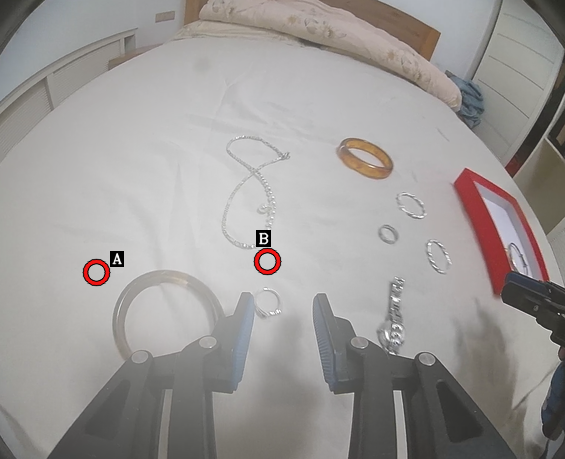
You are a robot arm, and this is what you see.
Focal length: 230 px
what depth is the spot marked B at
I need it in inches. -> ~6.3 inches.
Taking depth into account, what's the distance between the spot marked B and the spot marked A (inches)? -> ~5.3 inches.
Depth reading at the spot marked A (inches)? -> ~5.0 inches.
